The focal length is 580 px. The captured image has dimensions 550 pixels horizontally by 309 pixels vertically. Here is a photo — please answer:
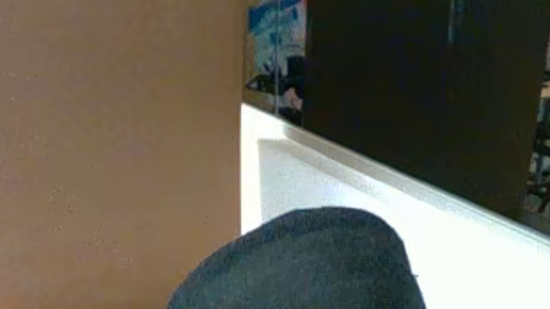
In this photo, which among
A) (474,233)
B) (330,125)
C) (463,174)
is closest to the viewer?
(474,233)

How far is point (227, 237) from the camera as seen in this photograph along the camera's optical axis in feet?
3.550

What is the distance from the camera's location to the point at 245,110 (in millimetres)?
1082

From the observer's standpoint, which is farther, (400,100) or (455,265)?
(400,100)

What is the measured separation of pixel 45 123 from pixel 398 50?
70.8cm

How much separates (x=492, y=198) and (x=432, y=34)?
56.3 cm

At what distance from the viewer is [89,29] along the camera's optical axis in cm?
85.6

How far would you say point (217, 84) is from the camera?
3.235 ft

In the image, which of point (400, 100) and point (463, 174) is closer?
point (400, 100)

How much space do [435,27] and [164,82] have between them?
65.5 cm

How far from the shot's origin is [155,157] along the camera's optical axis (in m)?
0.964

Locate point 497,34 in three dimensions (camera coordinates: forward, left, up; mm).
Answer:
(1400, -572, 309)

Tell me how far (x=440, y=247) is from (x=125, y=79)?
52.1 centimetres

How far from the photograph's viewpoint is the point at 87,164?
91.0 cm

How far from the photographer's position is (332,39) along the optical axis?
3.721 ft

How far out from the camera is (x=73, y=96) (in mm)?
872

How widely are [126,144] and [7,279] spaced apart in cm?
24.6

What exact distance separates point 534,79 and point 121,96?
3.798 ft

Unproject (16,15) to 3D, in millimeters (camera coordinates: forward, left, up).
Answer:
(807, 325, 181)

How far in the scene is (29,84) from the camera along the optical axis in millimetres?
840

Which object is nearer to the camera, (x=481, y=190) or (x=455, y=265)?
(x=455, y=265)

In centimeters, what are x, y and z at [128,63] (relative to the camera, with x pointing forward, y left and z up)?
(89.9, 20.9, 13.6)

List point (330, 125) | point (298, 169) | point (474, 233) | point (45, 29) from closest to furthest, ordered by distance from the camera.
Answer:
1. point (474, 233)
2. point (45, 29)
3. point (298, 169)
4. point (330, 125)
